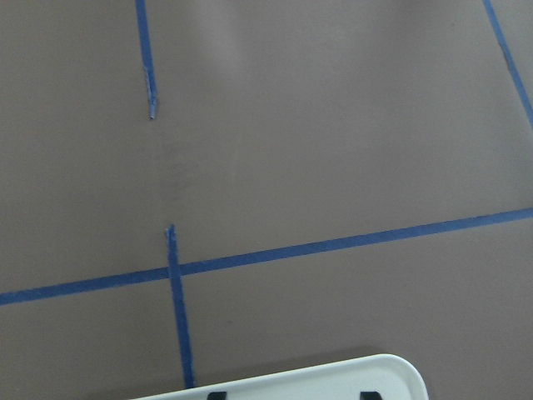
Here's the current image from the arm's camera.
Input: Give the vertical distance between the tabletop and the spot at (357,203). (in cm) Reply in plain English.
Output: It's 0.0 cm up.
